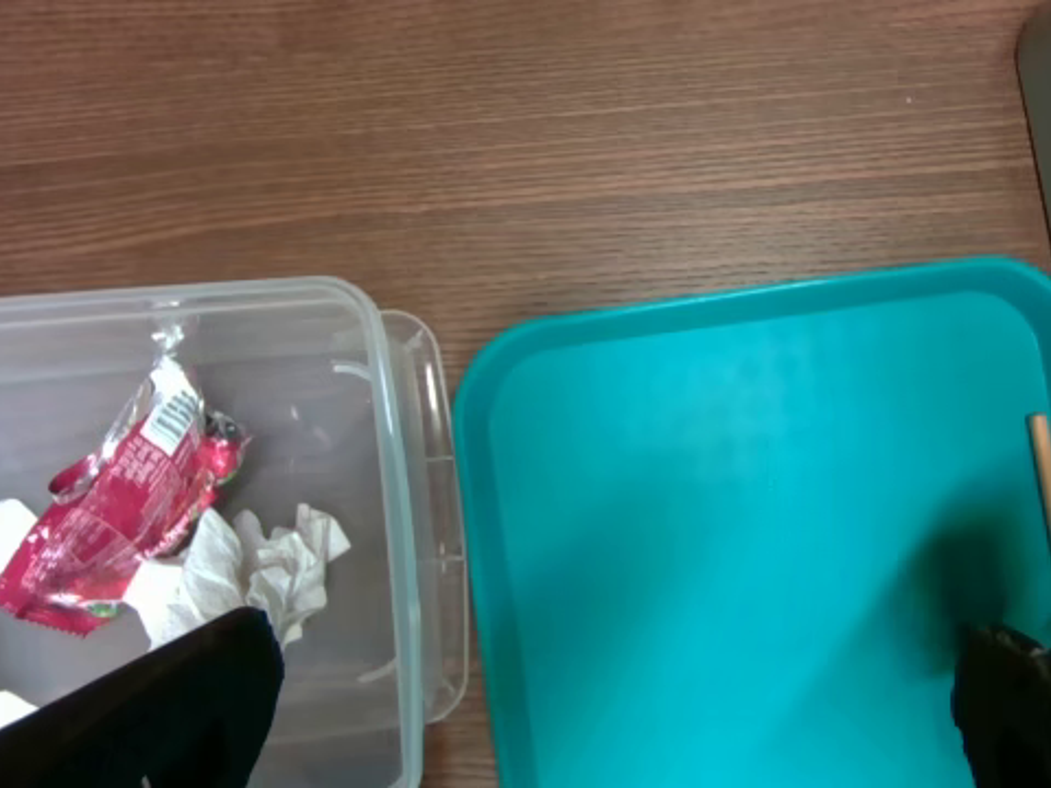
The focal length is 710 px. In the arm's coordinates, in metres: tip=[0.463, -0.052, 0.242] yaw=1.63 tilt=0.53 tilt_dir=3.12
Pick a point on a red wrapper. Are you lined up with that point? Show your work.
Red wrapper: pixel (132, 495)
Where the gripper would land: (590, 504)
Gap right in the picture: about -0.193 m
Gap up in the picture: about 0.003 m
Picture right, in the arm's axes = (cos(yaw), sin(yaw)) = (cos(1.63), sin(1.63)) = (-0.059, 0.998)
Picture up, in the arm's axes = (-sin(yaw), cos(yaw)) = (-0.998, -0.059)
Move = gap right * picture right + gap up * picture up = -0.193 * (-0.059, 0.998) + 0.003 * (-0.998, -0.059) = (0.008, -0.193) m
New position = tip + move = (0.463, -0.052) + (0.008, -0.193) = (0.471, -0.245) m
Length of the move = sqrt(0.008^2 + (-0.193)^2) = 0.193 m
Lined up (within 0.02 m)? 0.193 >= 0.02, so no
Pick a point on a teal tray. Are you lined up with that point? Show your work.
Teal tray: pixel (752, 495)
Where the gripper would land: (590, 504)
Gap right in the picture: about 0.077 m
Gap up in the picture: about 0.004 m
Picture right, in the arm's axes = (cos(yaw), sin(yaw)) = (cos(1.63), sin(1.63)) = (-0.059, 0.998)
Picture up, in the arm's axes = (-sin(yaw), cos(yaw)) = (-0.998, -0.059)
Move = gap right * picture right + gap up * picture up = 0.077 * (-0.059, 0.998) + 0.004 * (-0.998, -0.059) = (-0.009, 0.077) m
New position = tip + move = (0.463, -0.052) + (-0.009, 0.077) = (0.454, 0.025) m
Length of the move = sqrt((-0.009)^2 + 0.077^2) = 0.078 m
Lined up (within 0.02 m)? 0.078 >= 0.02, so no
